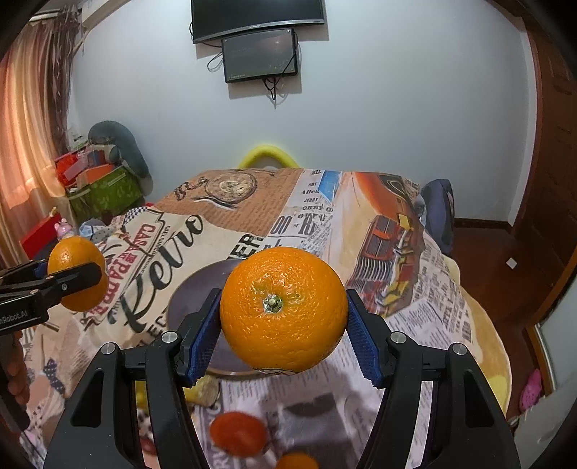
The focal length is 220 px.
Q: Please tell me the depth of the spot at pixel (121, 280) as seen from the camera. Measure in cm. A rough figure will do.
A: Its depth is about 32 centimeters.
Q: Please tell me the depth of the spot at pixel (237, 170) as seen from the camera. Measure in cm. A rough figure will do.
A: Its depth is about 61 centimeters.
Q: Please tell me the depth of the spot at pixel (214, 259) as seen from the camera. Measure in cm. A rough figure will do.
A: Its depth is about 38 centimeters.
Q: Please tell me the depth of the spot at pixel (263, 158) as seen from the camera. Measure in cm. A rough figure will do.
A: Its depth is about 125 centimeters.
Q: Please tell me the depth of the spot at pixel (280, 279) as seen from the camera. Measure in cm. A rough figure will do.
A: Its depth is about 10 centimeters.
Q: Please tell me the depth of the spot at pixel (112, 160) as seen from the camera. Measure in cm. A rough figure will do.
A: Its depth is about 113 centimeters.
